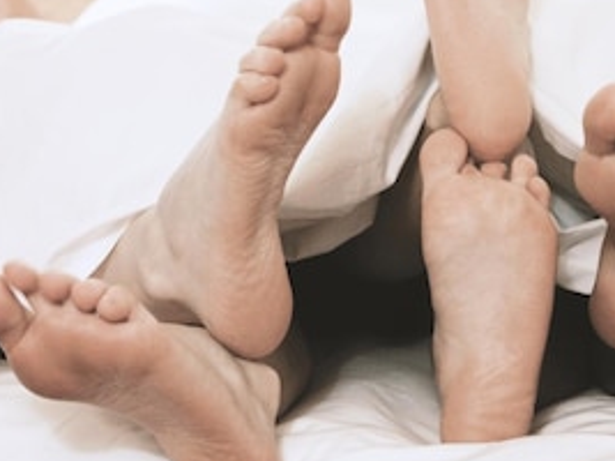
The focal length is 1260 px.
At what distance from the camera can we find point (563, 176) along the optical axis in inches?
37.5

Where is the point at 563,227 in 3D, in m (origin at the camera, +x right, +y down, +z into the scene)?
(0.20, 0.00, 0.95)

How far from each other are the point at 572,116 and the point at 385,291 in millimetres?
281

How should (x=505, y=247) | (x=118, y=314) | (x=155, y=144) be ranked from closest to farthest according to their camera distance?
(x=118, y=314)
(x=505, y=247)
(x=155, y=144)

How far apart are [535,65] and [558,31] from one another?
0.03 metres

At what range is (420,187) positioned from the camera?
90 centimetres

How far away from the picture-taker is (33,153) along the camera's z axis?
959 millimetres

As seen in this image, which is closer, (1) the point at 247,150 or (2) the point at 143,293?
(1) the point at 247,150

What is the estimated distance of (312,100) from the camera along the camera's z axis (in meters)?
0.72

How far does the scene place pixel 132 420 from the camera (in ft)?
2.40

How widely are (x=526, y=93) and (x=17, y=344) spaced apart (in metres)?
0.38

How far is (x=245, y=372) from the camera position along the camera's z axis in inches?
30.4

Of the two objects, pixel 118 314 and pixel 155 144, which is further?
pixel 155 144

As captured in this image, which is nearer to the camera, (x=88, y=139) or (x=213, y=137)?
(x=213, y=137)

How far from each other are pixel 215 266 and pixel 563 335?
0.34 metres

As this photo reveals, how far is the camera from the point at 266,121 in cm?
70

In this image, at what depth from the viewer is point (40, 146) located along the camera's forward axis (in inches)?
37.8

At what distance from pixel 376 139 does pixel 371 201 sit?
7 cm

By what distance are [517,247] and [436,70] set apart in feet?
0.54

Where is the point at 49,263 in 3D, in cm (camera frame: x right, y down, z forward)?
(-18, 2, 90)

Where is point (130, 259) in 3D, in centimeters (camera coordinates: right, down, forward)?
(-12, 2, 86)

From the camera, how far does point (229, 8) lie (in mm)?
1108

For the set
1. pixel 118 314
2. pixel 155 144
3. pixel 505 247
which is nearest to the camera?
pixel 118 314
